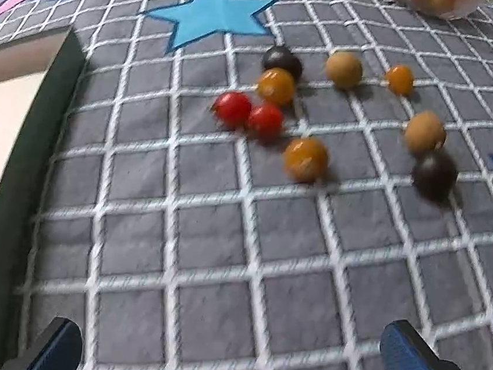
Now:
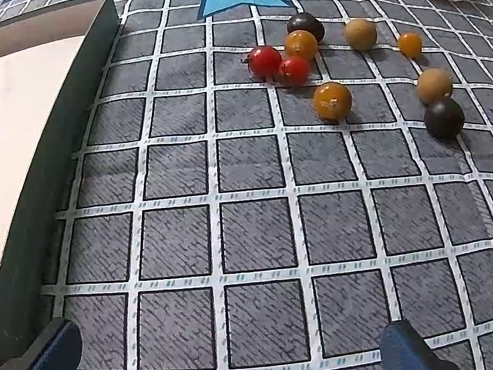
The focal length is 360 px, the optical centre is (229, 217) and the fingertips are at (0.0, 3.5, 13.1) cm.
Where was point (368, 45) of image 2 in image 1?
[353, 81]
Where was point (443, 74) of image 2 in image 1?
[435, 118]
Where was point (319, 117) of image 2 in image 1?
[291, 177]
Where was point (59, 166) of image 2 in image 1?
[15, 232]
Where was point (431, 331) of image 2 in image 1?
out of view
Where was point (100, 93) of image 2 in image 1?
[59, 146]
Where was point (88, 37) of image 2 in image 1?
[46, 80]
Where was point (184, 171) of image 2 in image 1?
[140, 245]
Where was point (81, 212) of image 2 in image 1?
[37, 287]
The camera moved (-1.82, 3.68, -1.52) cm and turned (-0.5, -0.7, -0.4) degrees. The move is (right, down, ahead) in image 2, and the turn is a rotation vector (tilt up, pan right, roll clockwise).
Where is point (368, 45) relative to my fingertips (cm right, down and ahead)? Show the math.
Same point in image 1: (353, 81)
Lens distortion: too large to triangulate
Estimated depth ≈ 23.0 cm
Right of the camera ≈ 10.3 cm
Down from the camera ≈ -12.8 cm
Offset = (right, down, depth) − fingertips = (10.3, -12.8, 23.0) − (0.0, 3.5, 13.1) = (10.3, -16.3, 9.9) cm
If I closed now, would that point be between the fingertips? no
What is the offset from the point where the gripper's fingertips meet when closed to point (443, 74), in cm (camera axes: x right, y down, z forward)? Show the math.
Same point in image 1: (435, 118)
Lens distortion: too large to triangulate
Estimated depth ≈ 19.3 cm
Right of the camera ≈ 14.2 cm
Down from the camera ≈ -9.5 cm
Offset = (right, down, depth) − fingertips = (14.2, -9.5, 19.3) − (0.0, 3.5, 13.1) = (14.2, -13.0, 6.2) cm
If I closed now, would that point be between the fingertips? no
